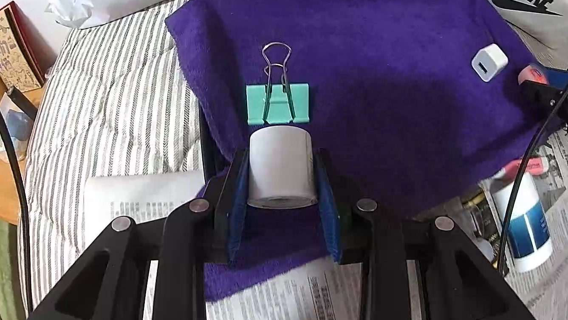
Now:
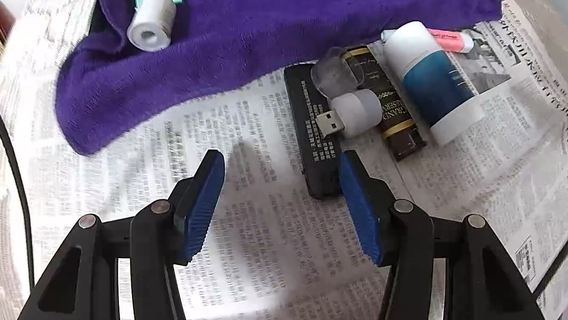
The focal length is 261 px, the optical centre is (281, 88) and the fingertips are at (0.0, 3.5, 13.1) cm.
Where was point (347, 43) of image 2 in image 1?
[472, 190]
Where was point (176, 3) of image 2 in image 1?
[304, 127]
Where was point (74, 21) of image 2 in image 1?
[144, 105]
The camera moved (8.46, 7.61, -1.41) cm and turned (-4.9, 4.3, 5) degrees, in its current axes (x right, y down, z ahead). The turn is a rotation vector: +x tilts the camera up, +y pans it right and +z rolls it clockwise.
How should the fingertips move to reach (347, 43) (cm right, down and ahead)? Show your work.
Same point in image 1: (472, 190)
Lens distortion: too large to triangulate
Depth by eye ≈ 16.4 cm
Right of the camera ≈ 4.3 cm
Down from the camera ≈ -3.0 cm
From the fingertips = (right, down, depth) - fingertips = (4.3, -3.0, 16.4) - (0.0, 3.5, 13.1) = (4.3, -6.5, 3.3) cm
Between the fingers? no
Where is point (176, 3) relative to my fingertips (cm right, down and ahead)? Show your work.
Same point in image 1: (304, 127)
Lens distortion: too large to triangulate
Depth by eye ≈ 19.1 cm
Right of the camera ≈ -8.5 cm
Down from the camera ≈ -6.9 cm
From the fingertips = (right, down, depth) - fingertips = (-8.5, -6.9, 19.1) - (0.0, 3.5, 13.1) = (-8.5, -10.4, 6.0) cm
Between the fingers? no
